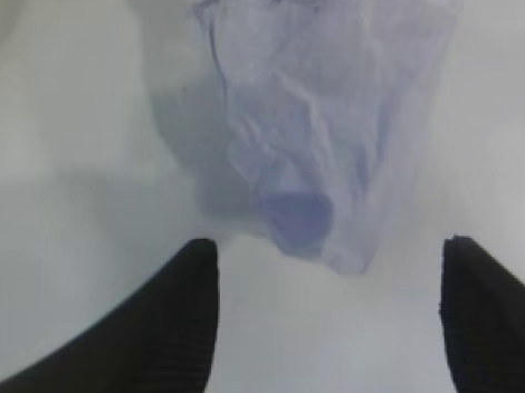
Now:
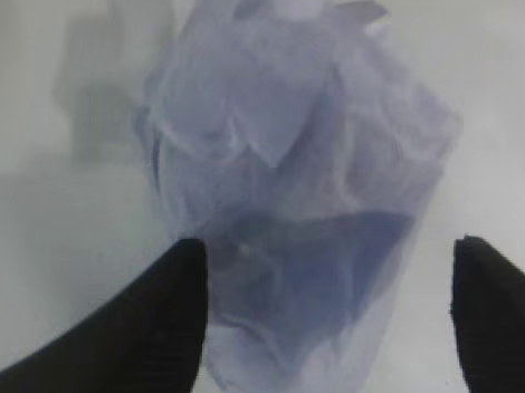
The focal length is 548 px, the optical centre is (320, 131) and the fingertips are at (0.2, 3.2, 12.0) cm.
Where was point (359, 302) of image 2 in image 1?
[384, 140]
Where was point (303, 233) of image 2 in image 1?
[335, 67]
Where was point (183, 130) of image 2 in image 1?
out of view
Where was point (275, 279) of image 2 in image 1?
[312, 113]
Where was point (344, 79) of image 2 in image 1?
out of view
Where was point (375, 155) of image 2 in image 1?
out of view
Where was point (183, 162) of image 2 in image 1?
[235, 16]
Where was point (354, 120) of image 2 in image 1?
out of view
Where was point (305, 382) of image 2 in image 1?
[336, 212]
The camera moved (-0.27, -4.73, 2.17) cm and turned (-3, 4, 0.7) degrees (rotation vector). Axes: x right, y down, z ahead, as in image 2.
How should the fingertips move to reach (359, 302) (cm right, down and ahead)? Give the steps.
Match in image 1: (384, 140)
Lens distortion: small
With the camera's turn undone = (384, 140) rotated by (3, -4, -0.7) degrees = (345, 111)
Parallax in y = 111 − 302 = -191 px
Pixels from centre = 111 − 131 = -20 px
Depth = (focal length × move down − pixels from centre × move ahead) / parallax = (548 × (-4.73) − (-20) × 2.17) / (-191) = (-2592.04 − (-43.4)) / (-191) = -2548.64 / (-191) = 13.3 cm
Right of the camera = (x − centre x) × depth / focal length = (359 − 320) × 13.3 / 548 = 0.9 cm
Down from the camera = (y − centre y) × depth / focal length = (302 − 131) × 13.3 / 548 = 4.2 cm
Offset = (right, down, depth) − fingertips = (0.9, 4.2, 13.3) − (0.2, 3.2, 12.0) = (0.7, 1.0, 1.3) cm
Would the fingertips close on that exact spot? maybe
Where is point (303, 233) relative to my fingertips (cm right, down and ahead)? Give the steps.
Match in image 1: (335, 67)
Lens distortion: small
With the camera's turn undone = (335, 67) rotated by (3, -4, -0.7) degrees = (296, 38)
Parallax in y = 38 − 233 = -195 px
Pixels from centre = 38 − 131 = -93 px
Depth = (focal length × move down − pixels from centre × move ahead) / parallax = (548 × (-4.73) − (-93) × 2.17) / (-195) = (-2592.04 − (-201.81)) / (-195) = -2390.23 / (-195) = 12.3 cm
Right of the camera = (x − centre x) × depth / focal length = (303 − 320) × 12.3 / 548 = -0.4 cm
Down from the camera = (y − centre y) × depth / focal length = (233 − 131) × 12.3 / 548 = 2.3 cm
Offset = (right, down, depth) − fingertips = (-0.4, 2.3, 12.3) − (0.2, 3.2, 12.0) = (-0.6, -0.9, 0.3) cm
Would the fingertips close on that exact spot? maybe
